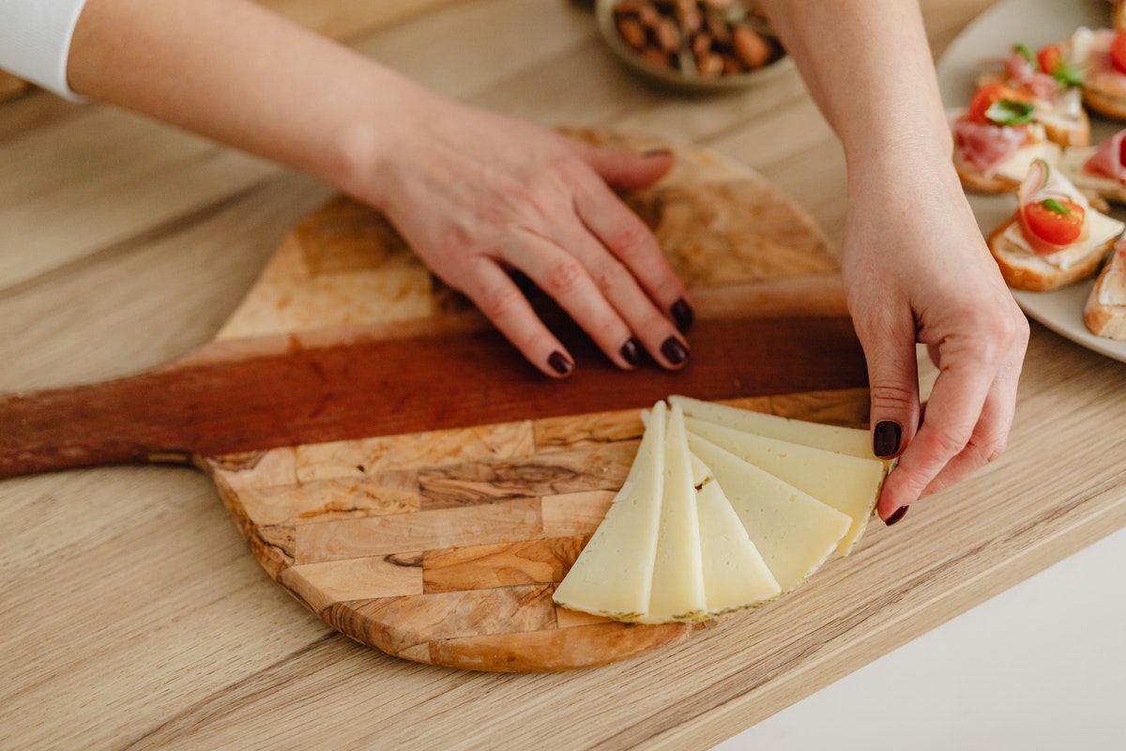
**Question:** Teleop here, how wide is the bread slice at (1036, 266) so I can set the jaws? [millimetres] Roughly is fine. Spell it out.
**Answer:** Fifty-four millimetres

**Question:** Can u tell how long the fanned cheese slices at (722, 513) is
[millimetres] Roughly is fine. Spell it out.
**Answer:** One hundred sixty millimetres

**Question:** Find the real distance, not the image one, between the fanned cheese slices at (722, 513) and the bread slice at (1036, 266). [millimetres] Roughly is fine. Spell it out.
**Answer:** Two hundred twelve millimetres

